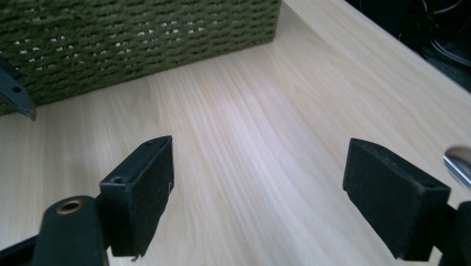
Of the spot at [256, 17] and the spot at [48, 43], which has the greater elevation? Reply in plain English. The spot at [48, 43] is higher.
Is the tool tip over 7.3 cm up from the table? yep
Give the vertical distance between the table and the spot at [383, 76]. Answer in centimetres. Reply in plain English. Its height is 0.0 cm.
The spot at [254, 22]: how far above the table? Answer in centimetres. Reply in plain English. Its height is 3.3 cm.
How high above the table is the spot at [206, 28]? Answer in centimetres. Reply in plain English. Its height is 4.3 cm.
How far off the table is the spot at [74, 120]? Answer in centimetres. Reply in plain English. It's 0.0 cm up.
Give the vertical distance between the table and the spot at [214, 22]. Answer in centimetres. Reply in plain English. Its height is 4.7 cm.
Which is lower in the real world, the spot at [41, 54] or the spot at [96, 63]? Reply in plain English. The spot at [96, 63] is lower.
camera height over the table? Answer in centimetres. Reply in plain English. The camera is at 20.7 cm.
